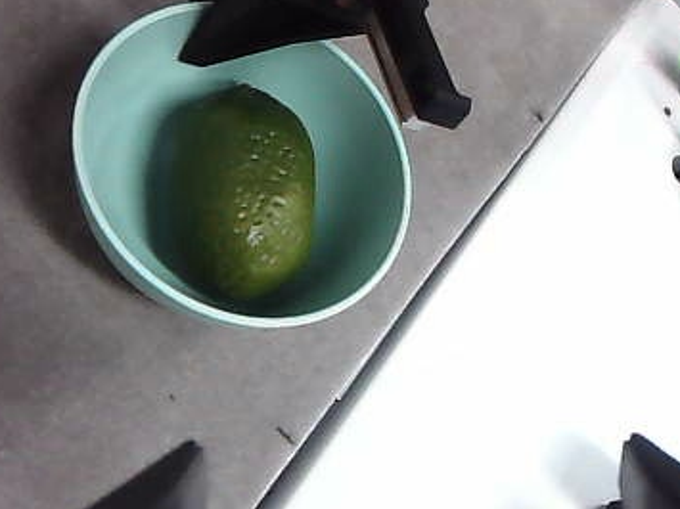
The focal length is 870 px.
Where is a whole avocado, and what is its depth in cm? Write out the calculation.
Location: (244, 190)
Edges: (246, 87), (246, 301)
Size in the image = 301 - 87 = 214 px
True size ≈ 7.8 cm
Distance = focal length · true size / size in the image = 870 · 7.8 / 214 = 31.7 cm
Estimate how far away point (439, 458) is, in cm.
36.4
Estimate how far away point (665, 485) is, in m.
0.10
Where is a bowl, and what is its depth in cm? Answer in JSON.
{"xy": [119, 203], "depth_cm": 31.9}
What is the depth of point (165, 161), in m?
0.33
